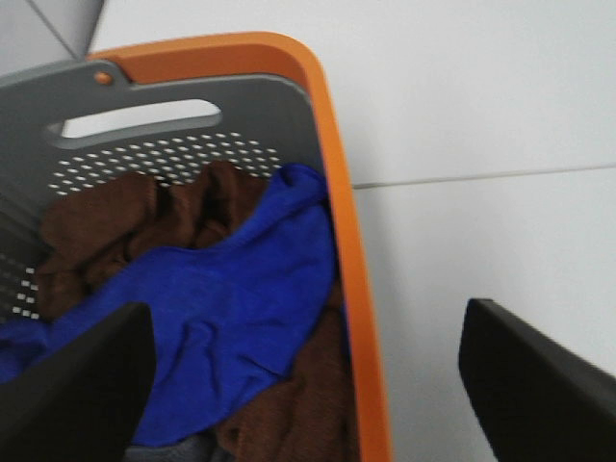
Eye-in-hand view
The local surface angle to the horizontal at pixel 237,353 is 9 degrees.
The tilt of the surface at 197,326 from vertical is 57 degrees.
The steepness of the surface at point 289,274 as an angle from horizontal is 47 degrees.
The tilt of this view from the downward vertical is 26 degrees.
